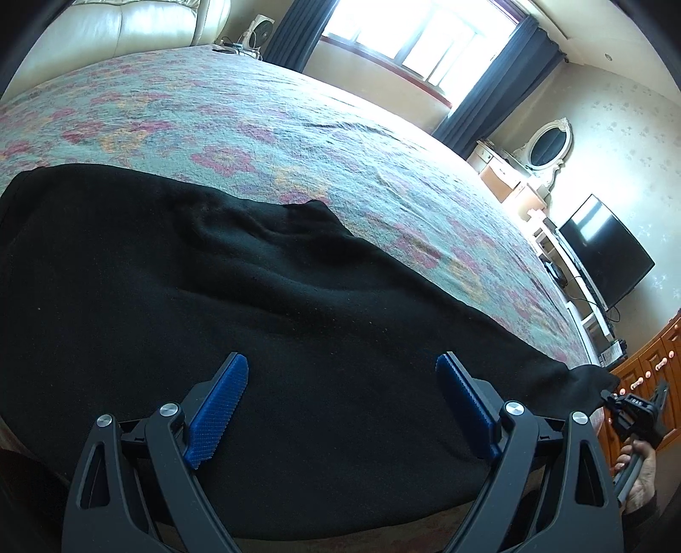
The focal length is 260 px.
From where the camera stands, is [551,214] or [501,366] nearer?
[501,366]

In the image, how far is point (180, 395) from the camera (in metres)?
0.09

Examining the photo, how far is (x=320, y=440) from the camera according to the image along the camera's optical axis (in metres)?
0.11

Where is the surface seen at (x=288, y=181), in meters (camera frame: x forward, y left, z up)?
(0.261, 0.056, 0.108)

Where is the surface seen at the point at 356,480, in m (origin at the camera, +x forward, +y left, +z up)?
(0.103, -0.008, -0.100)

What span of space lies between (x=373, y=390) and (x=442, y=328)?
98mm

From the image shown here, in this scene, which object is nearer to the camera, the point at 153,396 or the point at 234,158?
the point at 153,396

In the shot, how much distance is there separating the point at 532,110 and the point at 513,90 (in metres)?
0.43

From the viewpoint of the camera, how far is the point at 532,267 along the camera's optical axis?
0.61m

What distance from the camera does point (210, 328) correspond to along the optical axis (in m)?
0.12

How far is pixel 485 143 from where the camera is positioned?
8.414ft

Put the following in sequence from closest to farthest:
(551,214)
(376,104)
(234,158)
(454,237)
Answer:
(234,158) < (454,237) < (551,214) < (376,104)

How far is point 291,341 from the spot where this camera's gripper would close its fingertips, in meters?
0.03

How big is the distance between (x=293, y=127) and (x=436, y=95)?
10.501 feet

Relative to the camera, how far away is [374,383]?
5.86 inches

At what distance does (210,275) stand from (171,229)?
0.04 metres

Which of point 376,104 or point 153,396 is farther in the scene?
point 376,104

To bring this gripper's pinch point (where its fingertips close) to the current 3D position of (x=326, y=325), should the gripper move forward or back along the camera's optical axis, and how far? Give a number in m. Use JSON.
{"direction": "forward", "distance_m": 0.027}

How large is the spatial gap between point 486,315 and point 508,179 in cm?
255.0

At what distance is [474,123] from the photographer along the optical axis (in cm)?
248.6

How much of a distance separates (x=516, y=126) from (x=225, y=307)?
3.96 metres

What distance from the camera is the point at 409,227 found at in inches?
12.63

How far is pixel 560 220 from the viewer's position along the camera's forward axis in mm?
1746

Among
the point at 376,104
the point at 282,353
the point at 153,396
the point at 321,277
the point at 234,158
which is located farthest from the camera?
the point at 376,104

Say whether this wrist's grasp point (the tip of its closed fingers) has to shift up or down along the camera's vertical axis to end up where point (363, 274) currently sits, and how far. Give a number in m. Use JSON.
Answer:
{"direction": "up", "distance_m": 0.041}

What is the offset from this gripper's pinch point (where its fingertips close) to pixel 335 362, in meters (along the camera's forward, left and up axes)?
(0.016, 0.003, -0.012)

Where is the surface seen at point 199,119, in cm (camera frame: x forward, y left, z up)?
(27.8, 20.1, 23.2)
